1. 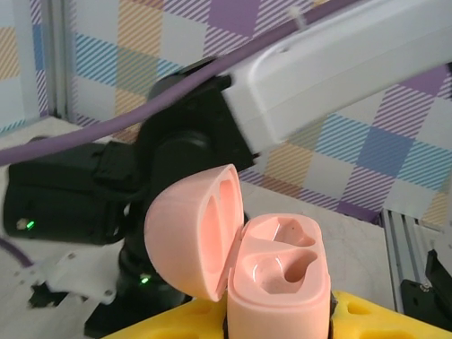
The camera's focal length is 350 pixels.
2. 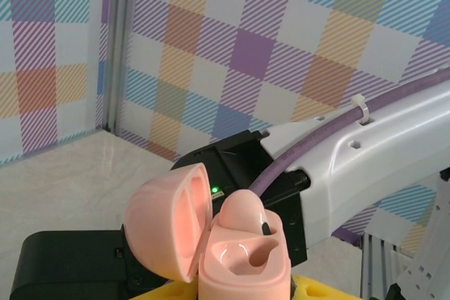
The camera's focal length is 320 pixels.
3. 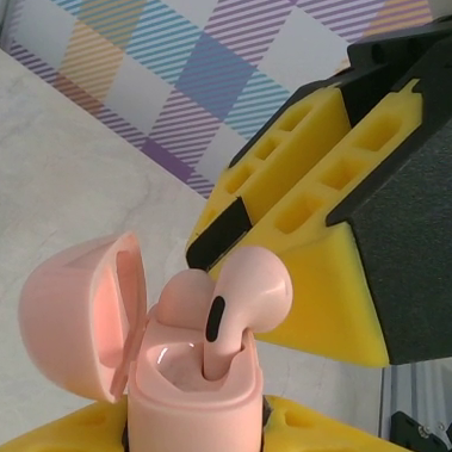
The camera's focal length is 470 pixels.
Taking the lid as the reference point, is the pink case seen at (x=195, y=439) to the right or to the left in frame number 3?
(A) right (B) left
A
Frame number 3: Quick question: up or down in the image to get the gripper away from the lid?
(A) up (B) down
B
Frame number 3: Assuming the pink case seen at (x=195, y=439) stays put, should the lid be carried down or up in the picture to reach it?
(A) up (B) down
B
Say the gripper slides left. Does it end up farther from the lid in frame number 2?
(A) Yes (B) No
B
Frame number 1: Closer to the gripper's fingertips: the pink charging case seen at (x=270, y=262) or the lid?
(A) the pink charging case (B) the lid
A
